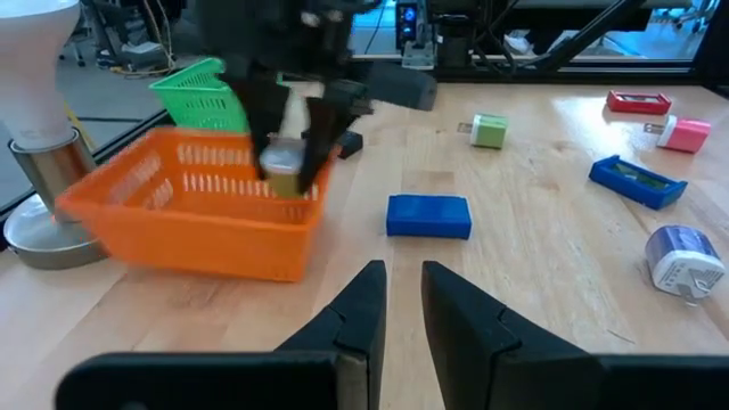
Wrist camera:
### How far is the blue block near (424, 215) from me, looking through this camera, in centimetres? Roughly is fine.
That's 28 centimetres.

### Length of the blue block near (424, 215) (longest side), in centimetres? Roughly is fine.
I'd put the blue block near (424, 215) at 6 centimetres.

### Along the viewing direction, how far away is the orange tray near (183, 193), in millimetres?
About 316 millimetres.

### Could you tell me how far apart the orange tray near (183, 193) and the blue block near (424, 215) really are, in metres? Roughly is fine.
Just about 0.21 metres.

